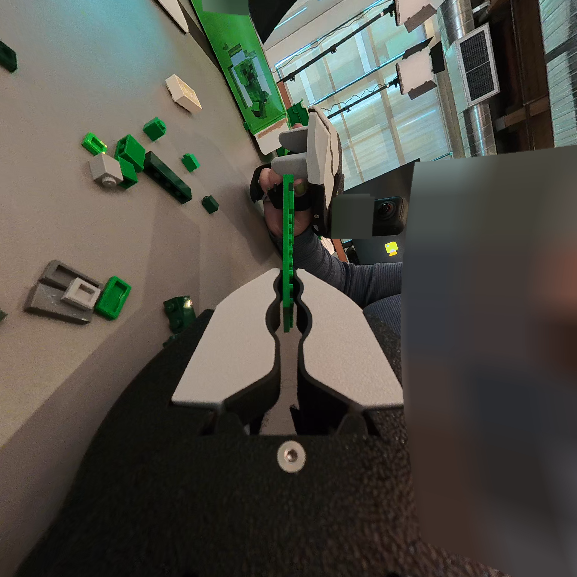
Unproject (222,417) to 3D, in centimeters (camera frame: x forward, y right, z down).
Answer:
(6.0, -1.6, 3.2)

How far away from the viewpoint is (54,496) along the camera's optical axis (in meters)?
0.061

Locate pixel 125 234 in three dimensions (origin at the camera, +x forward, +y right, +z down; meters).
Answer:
(0.110, -0.074, -0.024)

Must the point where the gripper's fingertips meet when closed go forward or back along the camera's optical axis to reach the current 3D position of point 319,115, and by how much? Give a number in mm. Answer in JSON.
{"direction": "forward", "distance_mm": 53}

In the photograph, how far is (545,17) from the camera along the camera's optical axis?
1.848 m

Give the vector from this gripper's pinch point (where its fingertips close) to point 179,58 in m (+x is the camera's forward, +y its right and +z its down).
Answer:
(0.107, -0.113, -0.230)

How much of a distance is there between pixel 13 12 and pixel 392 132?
186.64 inches

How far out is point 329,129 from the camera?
0.213m

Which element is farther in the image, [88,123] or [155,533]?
[88,123]

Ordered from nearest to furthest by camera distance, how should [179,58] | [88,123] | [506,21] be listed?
[88,123] < [179,58] < [506,21]

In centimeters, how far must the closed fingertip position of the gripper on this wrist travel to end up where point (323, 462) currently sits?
10.5

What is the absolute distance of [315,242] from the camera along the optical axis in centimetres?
36.6

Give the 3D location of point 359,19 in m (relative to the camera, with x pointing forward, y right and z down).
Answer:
(3.378, 0.992, -3.759)

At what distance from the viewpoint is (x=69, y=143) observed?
9.9 centimetres

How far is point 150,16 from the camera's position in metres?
0.217

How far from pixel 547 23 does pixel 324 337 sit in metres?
3.344

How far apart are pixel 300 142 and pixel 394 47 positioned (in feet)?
15.842

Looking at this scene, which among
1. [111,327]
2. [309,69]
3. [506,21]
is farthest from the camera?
[309,69]

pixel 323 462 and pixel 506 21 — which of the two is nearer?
pixel 323 462

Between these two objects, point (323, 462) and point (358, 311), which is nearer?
point (323, 462)

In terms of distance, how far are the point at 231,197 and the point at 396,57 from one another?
4783 mm

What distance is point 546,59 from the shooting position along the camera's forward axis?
6.360 feet

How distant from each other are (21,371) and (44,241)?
0.041 meters

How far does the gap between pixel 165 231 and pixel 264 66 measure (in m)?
0.437

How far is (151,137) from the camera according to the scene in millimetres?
153

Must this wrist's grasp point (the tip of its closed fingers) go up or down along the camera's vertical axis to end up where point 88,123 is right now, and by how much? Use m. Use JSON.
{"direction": "up", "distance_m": 0.067}

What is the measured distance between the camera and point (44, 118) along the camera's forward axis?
9.2 cm
